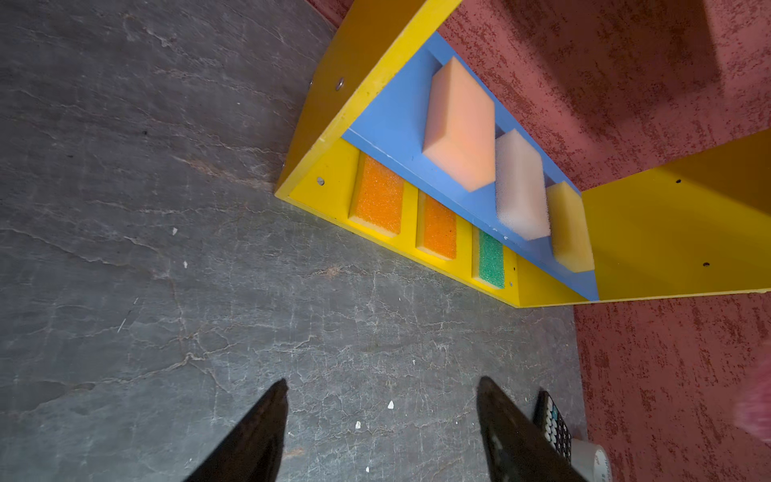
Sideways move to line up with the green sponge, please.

Right by 19.6 centimeters.

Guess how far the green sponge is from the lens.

About 48.8 centimeters.

